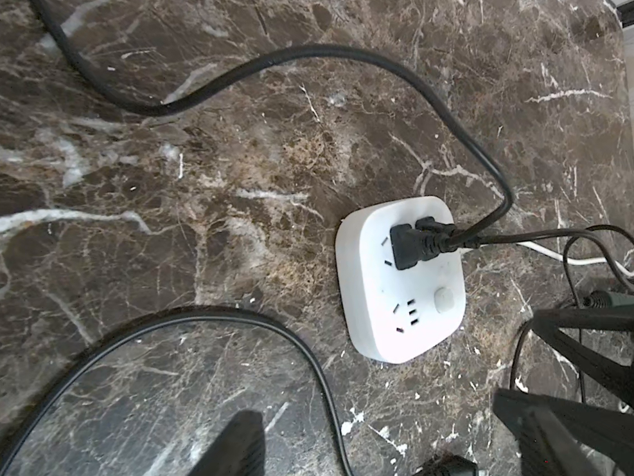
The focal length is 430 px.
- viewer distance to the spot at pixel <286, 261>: 275 mm
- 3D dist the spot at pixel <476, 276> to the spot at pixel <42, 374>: 309 mm
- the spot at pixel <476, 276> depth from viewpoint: 379 mm
